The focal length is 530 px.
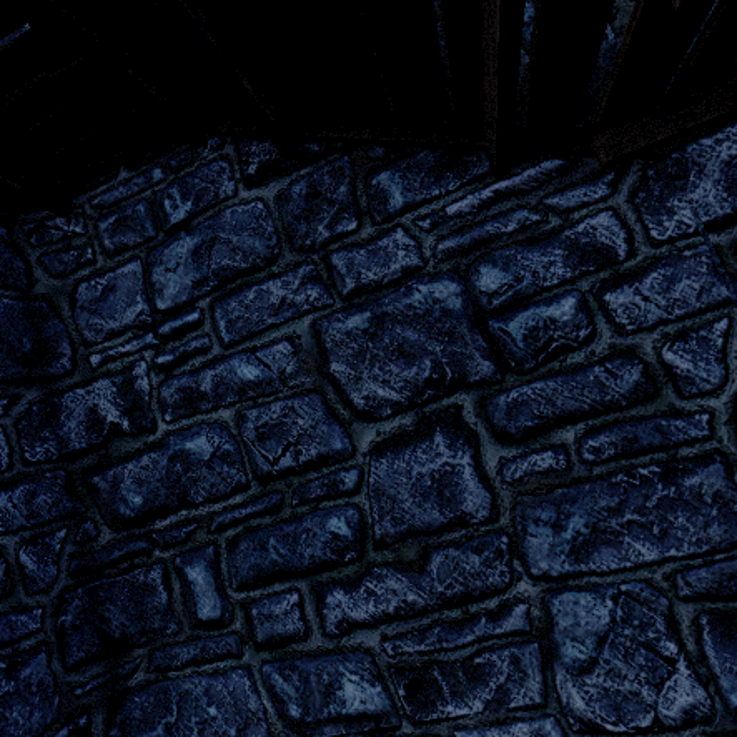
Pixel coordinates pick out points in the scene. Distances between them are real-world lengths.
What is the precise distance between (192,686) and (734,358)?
4.12 m

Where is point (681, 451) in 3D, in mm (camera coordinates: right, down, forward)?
(1768, 471, 3246)

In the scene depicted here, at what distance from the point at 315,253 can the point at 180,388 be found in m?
1.45

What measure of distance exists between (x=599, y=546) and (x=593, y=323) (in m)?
1.32

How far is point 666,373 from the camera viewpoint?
10.8 ft

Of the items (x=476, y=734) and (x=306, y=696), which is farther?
(x=306, y=696)

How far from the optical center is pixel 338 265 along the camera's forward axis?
3750 mm

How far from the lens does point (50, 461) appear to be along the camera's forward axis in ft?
12.9

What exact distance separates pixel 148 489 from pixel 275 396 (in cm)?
126

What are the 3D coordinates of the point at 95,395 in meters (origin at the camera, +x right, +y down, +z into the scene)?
(-2.22, 0.21, 4.12)

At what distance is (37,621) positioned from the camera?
11.5 ft

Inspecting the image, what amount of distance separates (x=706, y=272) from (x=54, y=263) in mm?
4736

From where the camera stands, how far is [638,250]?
132 inches

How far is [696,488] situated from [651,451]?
291 mm

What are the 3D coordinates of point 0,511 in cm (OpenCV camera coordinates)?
(-255, 99, 349)

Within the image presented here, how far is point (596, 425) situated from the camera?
3347 mm

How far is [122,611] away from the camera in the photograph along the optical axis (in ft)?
12.8

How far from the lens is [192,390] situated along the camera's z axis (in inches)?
155

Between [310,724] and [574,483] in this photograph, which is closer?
[574,483]

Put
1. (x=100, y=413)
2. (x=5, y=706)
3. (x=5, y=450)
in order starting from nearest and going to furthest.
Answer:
(x=5, y=706) < (x=5, y=450) < (x=100, y=413)

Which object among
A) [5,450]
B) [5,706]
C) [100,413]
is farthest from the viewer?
[100,413]

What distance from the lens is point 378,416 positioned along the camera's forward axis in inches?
143

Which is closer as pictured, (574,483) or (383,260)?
(574,483)
